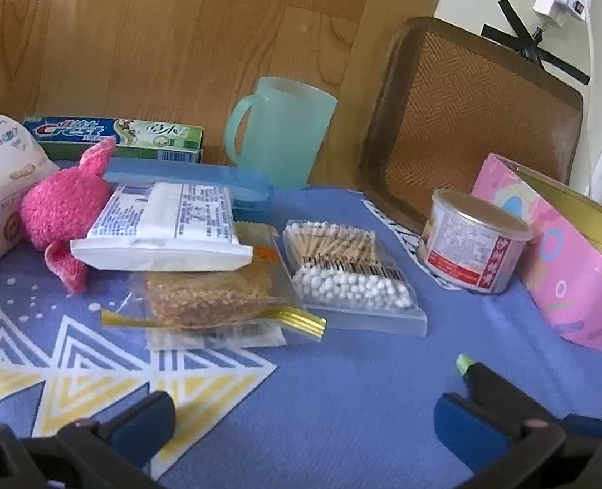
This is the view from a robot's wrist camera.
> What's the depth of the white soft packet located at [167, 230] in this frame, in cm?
Around 17.7 cm.
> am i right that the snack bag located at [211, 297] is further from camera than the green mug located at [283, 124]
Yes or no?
no
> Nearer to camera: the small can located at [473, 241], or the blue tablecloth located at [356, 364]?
Closer: the blue tablecloth
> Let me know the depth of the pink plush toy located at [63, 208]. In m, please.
The pink plush toy located at [63, 208] sits about 0.185 m away.
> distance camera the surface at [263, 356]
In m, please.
Somewhere near 0.184 m.
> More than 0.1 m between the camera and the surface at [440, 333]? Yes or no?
yes
